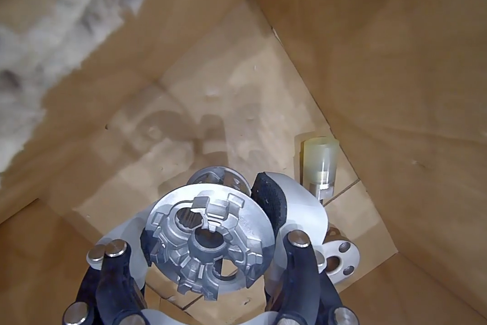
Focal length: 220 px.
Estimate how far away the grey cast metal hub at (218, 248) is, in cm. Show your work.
Actual size ≈ 5.4 cm
Endpoints: (168, 193), (251, 284)
Size in pixels = √((251 - 168)² + (284 - 193)²) = 123 px
Distance = focal length · actual size / size in pixels = 220 · 5.4 / 123 = 9.7 cm
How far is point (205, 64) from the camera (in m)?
0.151
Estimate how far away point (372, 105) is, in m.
0.113
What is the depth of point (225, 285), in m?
0.097
